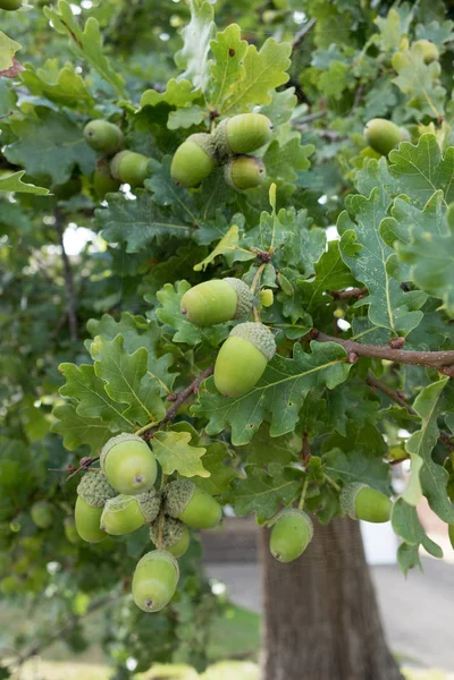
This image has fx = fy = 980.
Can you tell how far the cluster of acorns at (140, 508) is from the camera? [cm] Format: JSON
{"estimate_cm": 35.4}
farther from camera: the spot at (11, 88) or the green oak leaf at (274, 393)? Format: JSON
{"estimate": "spot at (11, 88)"}
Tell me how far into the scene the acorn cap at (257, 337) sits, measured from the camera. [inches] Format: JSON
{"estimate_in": 13.5}
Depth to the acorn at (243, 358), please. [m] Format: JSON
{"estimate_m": 0.339}
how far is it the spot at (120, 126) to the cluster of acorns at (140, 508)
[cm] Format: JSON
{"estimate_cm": 22.0}
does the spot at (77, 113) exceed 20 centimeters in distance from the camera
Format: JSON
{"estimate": true}
